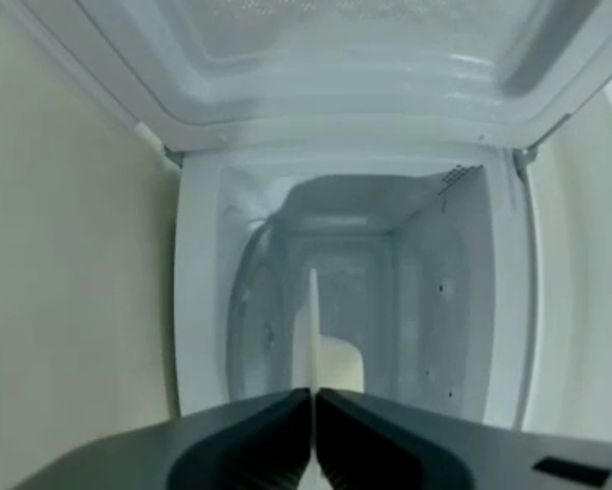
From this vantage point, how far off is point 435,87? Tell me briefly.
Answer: In camera coordinates, point 435,87 has a depth of 9.6 centimetres.
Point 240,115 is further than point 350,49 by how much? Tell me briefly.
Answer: How much farther point 240,115 is than point 350,49 from the camera: 2.7 centimetres.
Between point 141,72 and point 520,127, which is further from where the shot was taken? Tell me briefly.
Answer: Comparing point 141,72 and point 520,127, the more distant object is point 520,127.
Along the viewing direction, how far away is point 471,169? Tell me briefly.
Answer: The depth of point 471,169 is 14.5 centimetres.
